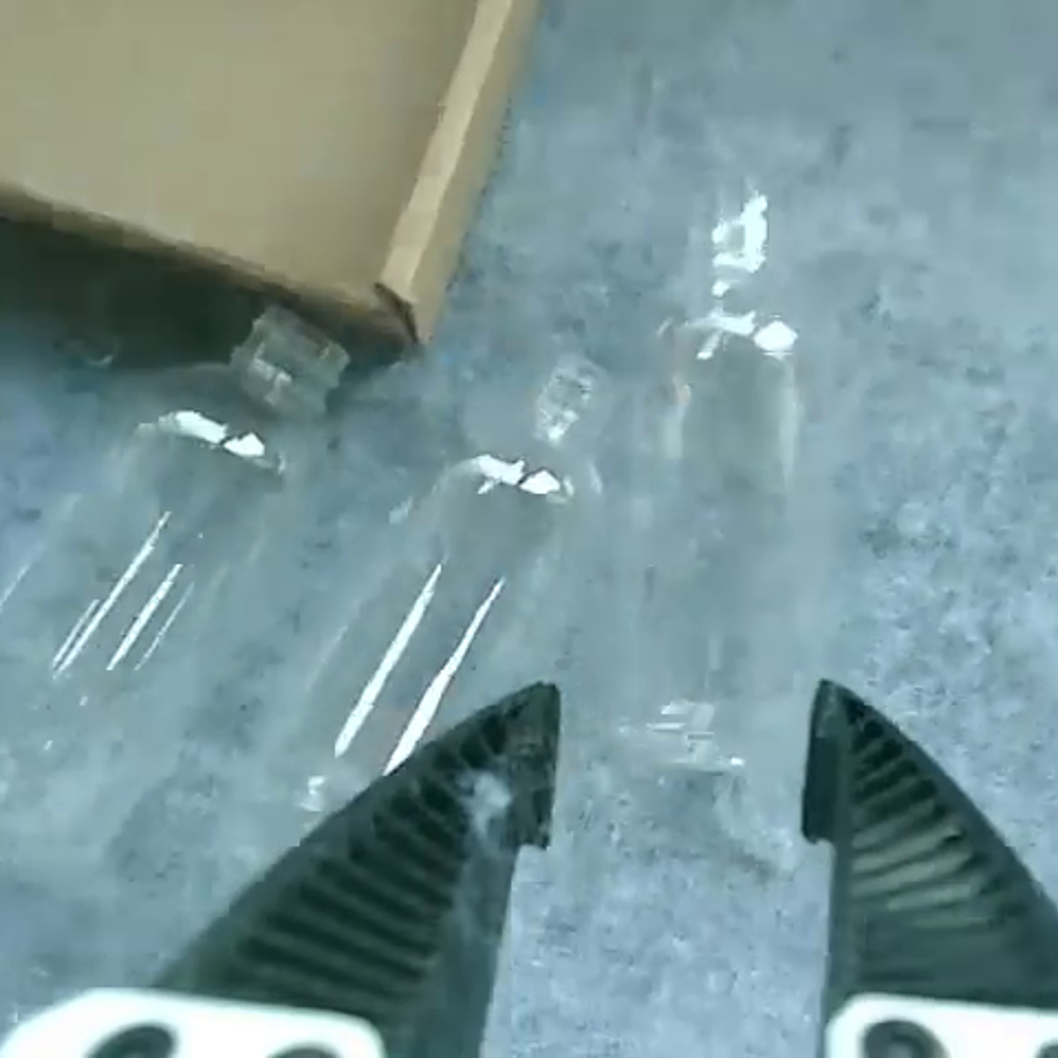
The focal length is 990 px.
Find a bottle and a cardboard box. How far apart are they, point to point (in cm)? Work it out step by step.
Bottle: at (56, 706), depth ≈ 20.3 cm
Cardboard box: at (296, 144), depth ≈ 20.7 cm
Difference in the image plane ≈ 12.5 cm
Depth difference = 20.7 - 20.3 = 0.4 cm
Straight-line distance = √(difference in the image plane² + depth difference²) = √(12.5² + 0.4²) = 12.5 cm
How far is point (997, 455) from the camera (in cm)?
21.9
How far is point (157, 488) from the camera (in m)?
0.205
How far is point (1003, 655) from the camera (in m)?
0.218
